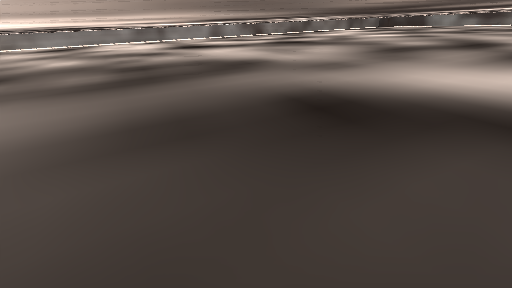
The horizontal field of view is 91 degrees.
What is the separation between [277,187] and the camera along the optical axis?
0.530ft

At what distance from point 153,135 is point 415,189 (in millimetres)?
223

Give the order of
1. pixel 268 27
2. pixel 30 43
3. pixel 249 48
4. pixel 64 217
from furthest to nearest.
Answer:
pixel 268 27, pixel 30 43, pixel 249 48, pixel 64 217

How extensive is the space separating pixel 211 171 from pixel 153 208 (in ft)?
0.16

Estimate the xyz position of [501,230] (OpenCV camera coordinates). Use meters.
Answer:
(0.119, 0.042, 0.122)

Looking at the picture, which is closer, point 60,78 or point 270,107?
point 270,107

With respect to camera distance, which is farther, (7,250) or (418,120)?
(418,120)

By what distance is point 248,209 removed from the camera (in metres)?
0.14

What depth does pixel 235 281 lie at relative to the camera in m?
0.10

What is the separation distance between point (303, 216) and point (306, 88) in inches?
11.64

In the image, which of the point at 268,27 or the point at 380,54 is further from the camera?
the point at 268,27

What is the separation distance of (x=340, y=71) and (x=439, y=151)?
359 mm

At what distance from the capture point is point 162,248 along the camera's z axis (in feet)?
0.40

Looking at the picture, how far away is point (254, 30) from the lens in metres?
2.52

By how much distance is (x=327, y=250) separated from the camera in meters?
0.12

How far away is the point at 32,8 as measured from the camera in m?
0.05

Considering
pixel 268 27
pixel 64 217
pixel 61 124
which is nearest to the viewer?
pixel 64 217

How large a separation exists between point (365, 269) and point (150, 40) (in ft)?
7.98

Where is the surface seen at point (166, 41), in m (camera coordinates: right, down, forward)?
(-0.709, -0.812, 1.990)

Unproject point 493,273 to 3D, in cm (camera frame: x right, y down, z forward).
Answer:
(9.6, 5.3, 10.2)

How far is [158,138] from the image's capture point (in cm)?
24.1

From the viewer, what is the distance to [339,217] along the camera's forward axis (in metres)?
0.14

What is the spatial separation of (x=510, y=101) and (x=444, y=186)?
0.809ft
